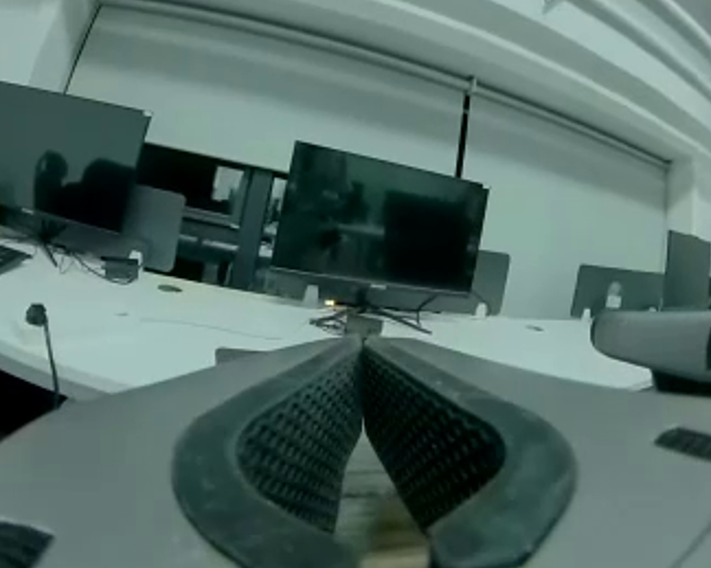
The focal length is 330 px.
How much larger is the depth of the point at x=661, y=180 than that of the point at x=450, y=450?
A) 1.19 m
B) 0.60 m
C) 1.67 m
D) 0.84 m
C
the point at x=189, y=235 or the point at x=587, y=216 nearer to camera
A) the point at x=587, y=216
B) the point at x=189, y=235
B
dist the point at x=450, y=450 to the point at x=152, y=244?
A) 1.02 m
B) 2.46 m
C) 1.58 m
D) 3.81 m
A
